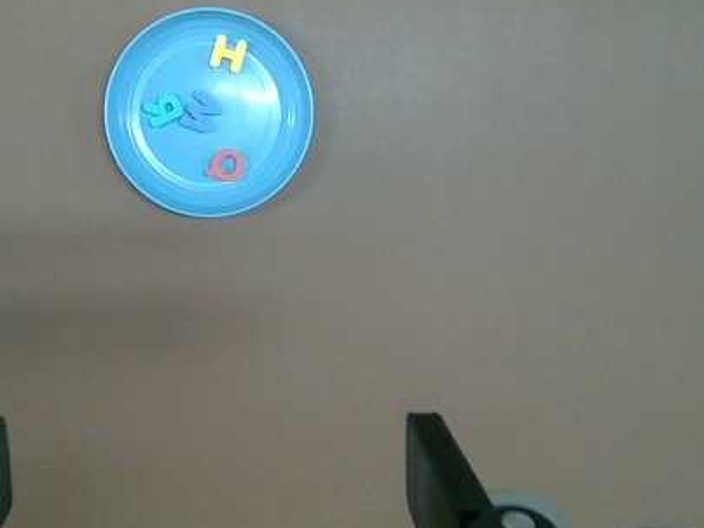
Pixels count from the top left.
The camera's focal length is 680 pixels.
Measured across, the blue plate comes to 0.20 metres.
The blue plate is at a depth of 0.66 metres.
